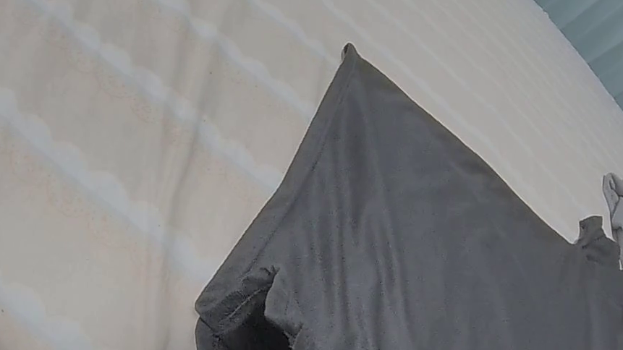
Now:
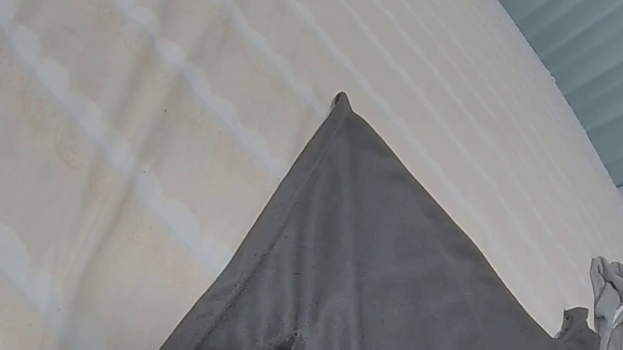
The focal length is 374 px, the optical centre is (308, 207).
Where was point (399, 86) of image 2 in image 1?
[397, 34]
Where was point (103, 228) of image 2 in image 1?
[181, 165]
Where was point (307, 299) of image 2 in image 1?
[348, 207]
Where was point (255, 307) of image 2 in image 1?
[308, 215]
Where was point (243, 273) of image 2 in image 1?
[294, 190]
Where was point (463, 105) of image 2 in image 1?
[458, 45]
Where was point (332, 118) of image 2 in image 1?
[346, 65]
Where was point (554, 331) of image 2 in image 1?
[572, 238]
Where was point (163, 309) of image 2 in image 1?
[238, 221]
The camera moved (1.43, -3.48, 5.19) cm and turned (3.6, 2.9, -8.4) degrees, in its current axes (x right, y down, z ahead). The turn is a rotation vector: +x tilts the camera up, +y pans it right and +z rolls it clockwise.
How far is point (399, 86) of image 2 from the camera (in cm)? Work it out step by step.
Match in image 1: (397, 34)
Lens distortion: too large to triangulate
Depth by eye ≈ 38.6 cm
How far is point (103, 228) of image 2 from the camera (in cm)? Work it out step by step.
Match in image 1: (181, 165)
Lens distortion: too large to triangulate
Depth by eye ≈ 17.0 cm
